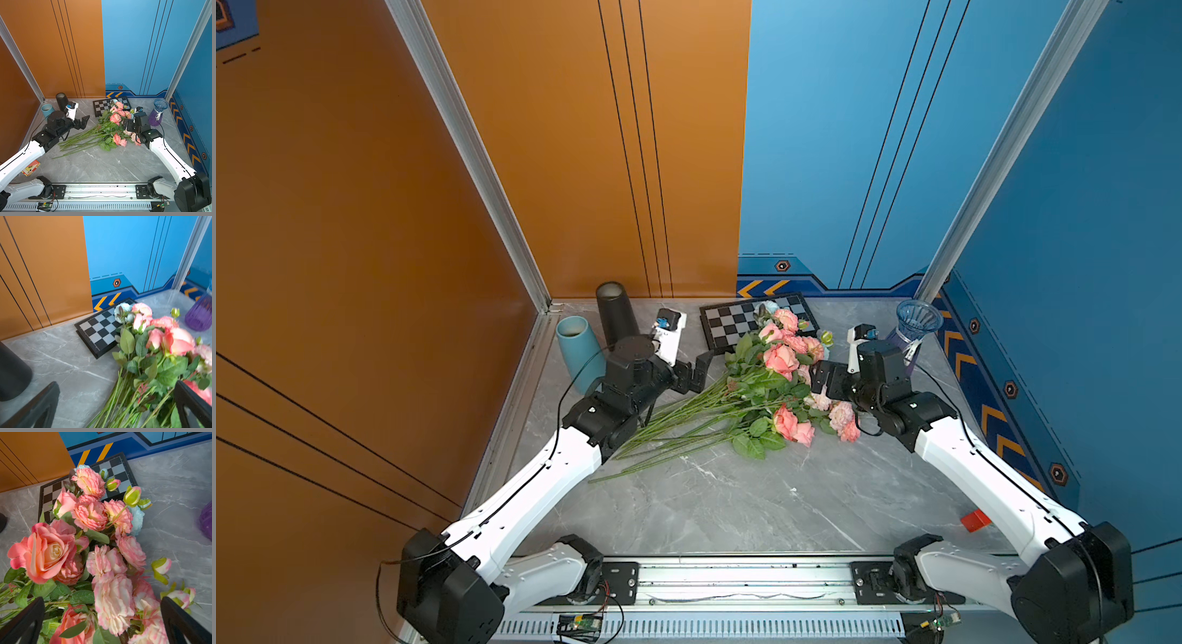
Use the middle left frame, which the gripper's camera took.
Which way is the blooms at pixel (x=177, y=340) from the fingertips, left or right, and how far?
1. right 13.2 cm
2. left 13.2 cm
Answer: 1.
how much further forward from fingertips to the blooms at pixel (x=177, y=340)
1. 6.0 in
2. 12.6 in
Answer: 1.
